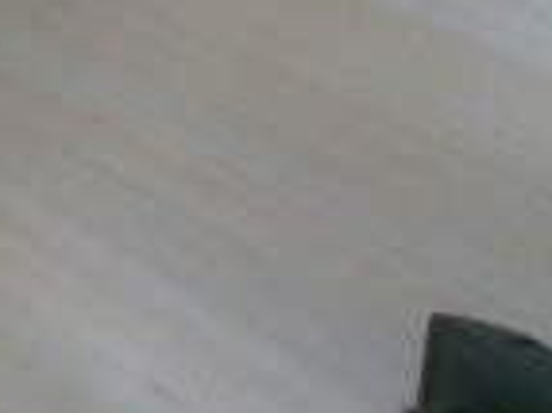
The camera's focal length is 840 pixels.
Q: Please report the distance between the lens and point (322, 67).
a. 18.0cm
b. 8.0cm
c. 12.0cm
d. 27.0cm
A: a
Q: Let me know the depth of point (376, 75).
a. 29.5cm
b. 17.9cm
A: b
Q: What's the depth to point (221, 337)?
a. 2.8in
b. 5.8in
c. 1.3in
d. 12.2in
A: b
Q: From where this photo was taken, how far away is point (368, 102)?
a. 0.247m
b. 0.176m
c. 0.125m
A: b
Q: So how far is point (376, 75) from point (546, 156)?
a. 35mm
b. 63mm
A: a
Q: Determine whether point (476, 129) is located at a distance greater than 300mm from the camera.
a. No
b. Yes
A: a
